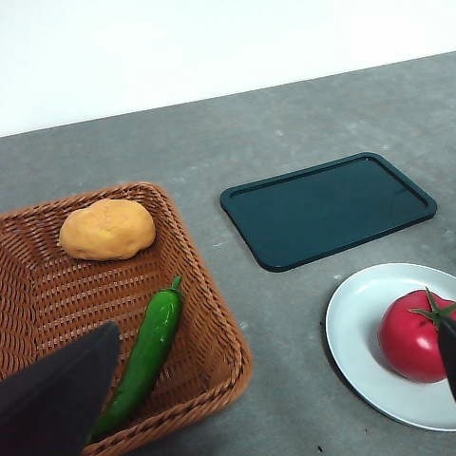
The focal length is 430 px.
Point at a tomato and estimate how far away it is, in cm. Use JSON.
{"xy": [412, 337], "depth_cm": 36.8}
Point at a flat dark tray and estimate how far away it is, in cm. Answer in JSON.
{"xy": [330, 208], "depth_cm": 58.0}
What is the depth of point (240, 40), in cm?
77.5
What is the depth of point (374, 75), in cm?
92.9
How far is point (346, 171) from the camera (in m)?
0.647
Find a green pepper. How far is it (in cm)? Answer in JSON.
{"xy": [148, 350], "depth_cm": 37.1}
